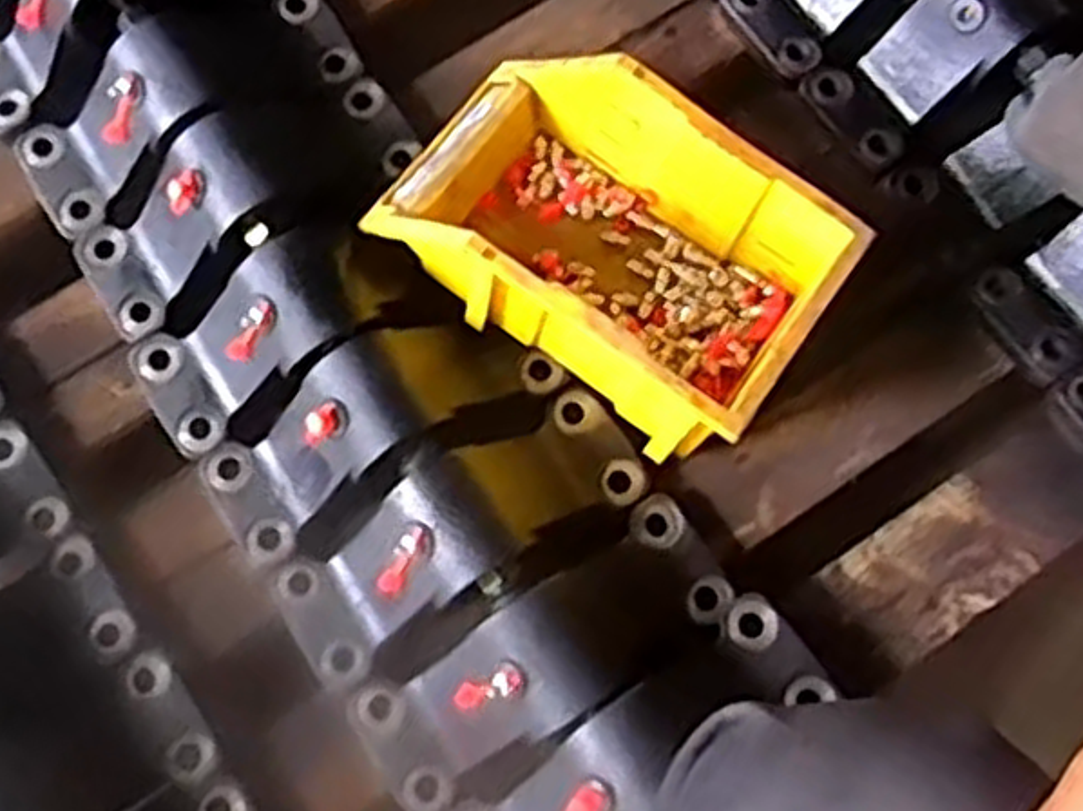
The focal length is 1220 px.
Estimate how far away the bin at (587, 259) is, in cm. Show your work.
Edges: (454, 114), (791, 365)
Physical size ≈ 24.5 cm
Size in pixels = √((791 − 454)² + (365 − 114)²) = 420 px
Depth = focal length × physical size ÷ size in pixels = 1220 × 24.5 ÷ 420 = 71.2 cm
